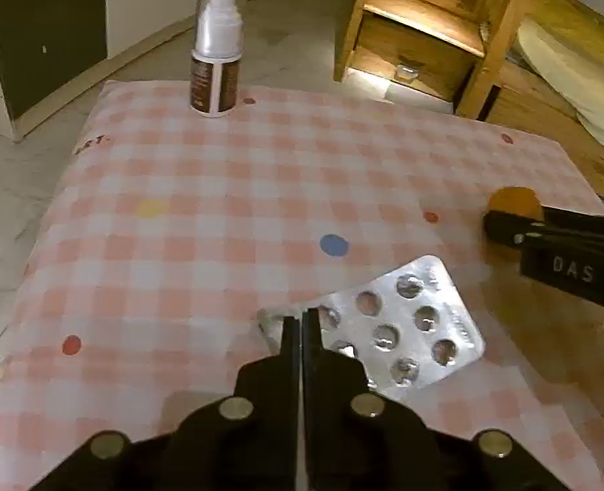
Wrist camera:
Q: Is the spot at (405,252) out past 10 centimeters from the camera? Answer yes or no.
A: yes
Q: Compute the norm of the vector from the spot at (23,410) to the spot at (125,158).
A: 15.1 centimeters
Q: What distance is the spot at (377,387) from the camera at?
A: 15.7 centimeters
